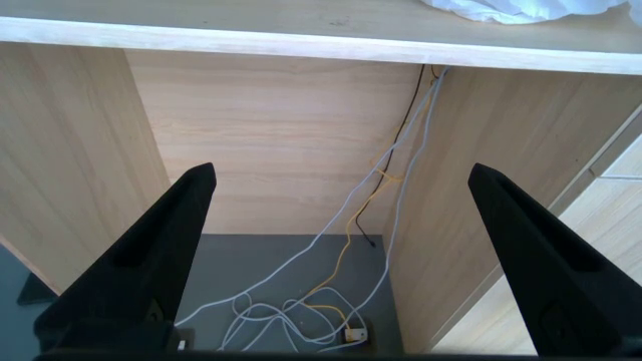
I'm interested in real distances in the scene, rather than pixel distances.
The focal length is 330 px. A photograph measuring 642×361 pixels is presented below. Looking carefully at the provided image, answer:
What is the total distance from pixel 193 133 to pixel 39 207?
434 millimetres

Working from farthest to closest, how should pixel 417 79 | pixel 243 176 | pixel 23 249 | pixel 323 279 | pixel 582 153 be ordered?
pixel 323 279
pixel 243 176
pixel 417 79
pixel 23 249
pixel 582 153

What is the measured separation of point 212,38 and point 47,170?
48.0cm

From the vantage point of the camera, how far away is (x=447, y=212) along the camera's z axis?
0.788 m

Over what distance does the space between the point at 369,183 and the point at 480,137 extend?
462 mm

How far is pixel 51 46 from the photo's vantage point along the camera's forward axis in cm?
54.6

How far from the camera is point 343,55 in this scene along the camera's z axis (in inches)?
10.44

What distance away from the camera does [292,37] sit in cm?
25.6

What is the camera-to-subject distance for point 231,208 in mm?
1153

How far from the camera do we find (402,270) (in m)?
1.067

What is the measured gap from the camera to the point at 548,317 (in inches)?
3.50

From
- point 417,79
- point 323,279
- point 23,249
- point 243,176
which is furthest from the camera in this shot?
point 323,279

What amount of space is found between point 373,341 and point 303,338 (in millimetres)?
220

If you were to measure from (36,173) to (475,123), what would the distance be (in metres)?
0.777

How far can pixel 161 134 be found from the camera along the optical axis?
919 mm

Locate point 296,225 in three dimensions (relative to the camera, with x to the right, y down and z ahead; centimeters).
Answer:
(-10.6, 12.9, 123.3)

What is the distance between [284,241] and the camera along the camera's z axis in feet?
4.100

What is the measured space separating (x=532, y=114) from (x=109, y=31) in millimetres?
559

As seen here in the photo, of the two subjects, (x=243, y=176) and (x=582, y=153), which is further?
(x=243, y=176)

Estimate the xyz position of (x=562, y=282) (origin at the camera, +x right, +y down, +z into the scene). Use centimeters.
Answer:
(5.8, 2.2, 8.3)

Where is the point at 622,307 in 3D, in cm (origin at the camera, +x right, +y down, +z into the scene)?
(6.4, 2.5, 7.4)

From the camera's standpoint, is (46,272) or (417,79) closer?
(46,272)

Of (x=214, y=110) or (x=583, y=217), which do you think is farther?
(x=214, y=110)
